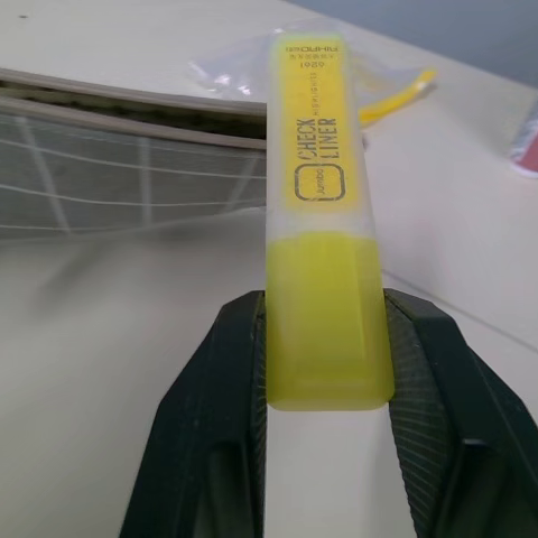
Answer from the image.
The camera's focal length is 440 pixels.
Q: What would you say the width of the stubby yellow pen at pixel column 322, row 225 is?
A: ~0.025 meters
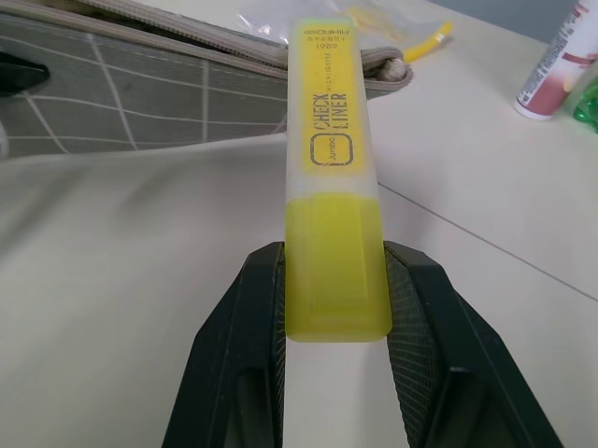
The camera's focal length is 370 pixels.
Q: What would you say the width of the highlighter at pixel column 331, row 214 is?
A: ~0.025 meters
